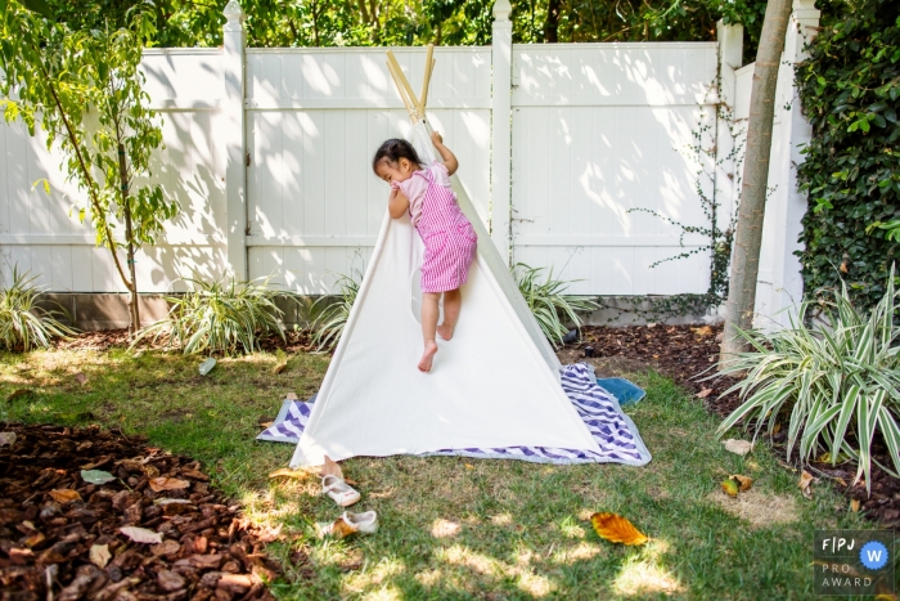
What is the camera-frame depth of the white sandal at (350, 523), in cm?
210.5
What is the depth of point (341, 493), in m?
2.34
